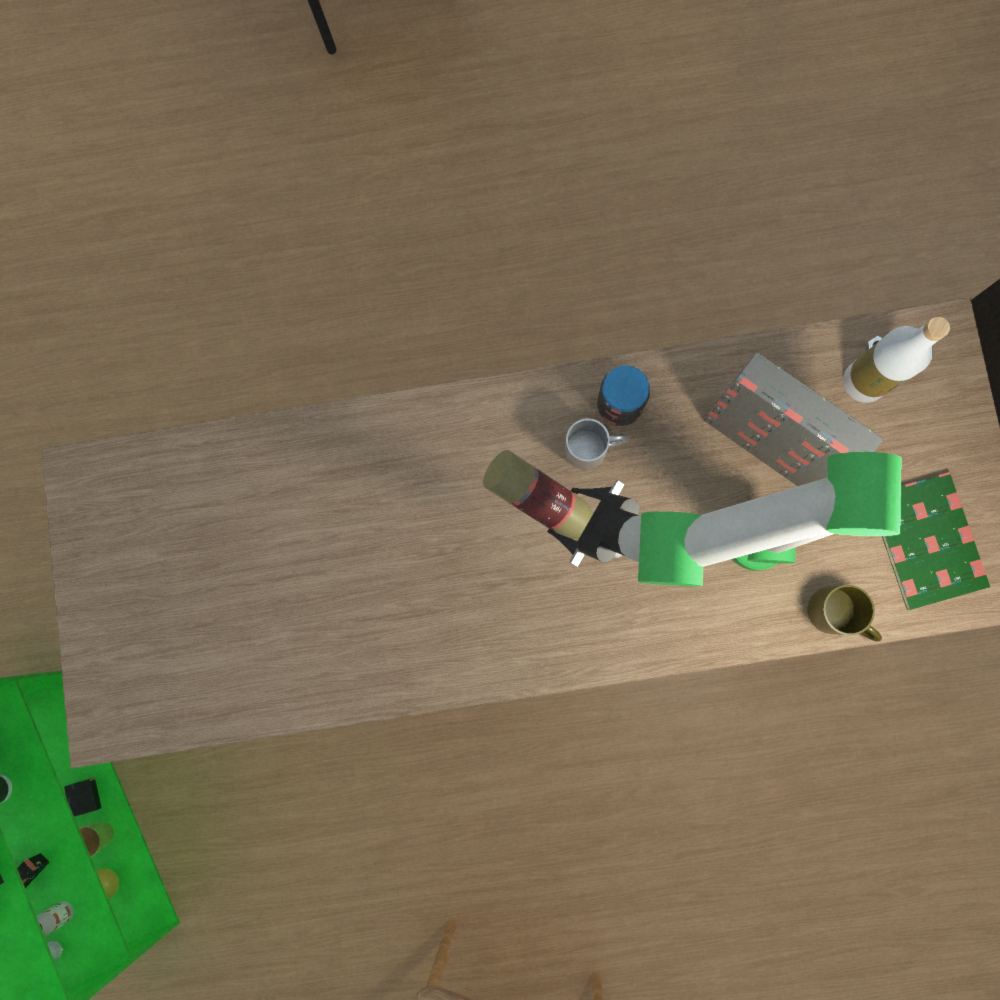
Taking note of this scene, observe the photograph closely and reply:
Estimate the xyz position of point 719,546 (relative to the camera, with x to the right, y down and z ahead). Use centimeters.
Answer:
(23.7, 5.0, 101.5)

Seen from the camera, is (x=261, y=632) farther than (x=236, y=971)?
No

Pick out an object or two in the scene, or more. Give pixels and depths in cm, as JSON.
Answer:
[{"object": "box", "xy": [786, 422], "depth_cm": 135.4}, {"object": "bottle", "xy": [893, 360], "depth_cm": 140.9}]

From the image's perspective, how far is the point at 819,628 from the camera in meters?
1.543

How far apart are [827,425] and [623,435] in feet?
1.108

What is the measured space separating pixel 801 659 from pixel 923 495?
945 mm

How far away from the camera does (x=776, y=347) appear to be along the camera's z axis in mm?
1622

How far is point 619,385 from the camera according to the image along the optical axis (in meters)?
1.509

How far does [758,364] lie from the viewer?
52.66 inches

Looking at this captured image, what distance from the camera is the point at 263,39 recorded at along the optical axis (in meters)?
2.691

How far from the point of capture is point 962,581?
1543mm

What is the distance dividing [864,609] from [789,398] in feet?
1.334

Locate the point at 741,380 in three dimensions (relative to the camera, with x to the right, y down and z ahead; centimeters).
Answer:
(34.4, -17.0, 133.6)

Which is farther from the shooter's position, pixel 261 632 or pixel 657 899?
pixel 657 899

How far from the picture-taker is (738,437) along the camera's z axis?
5.138ft

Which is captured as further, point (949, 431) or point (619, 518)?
point (949, 431)

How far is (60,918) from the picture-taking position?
2.082 metres

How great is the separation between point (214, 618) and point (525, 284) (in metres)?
1.361
